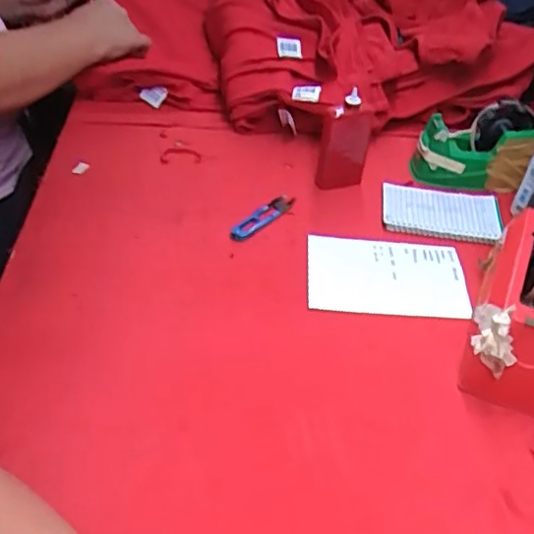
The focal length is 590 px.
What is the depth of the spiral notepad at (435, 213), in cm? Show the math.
Endpoints: (382, 206), (501, 221)
Real size ~ 14.2 cm
Size in pixels = sqrt((501 - 382)**2 + (221 - 206)**2) = 120 px
Distance = focal length * real size / size in pixels = 590 * 14.2 / 120 = 69.8 cm
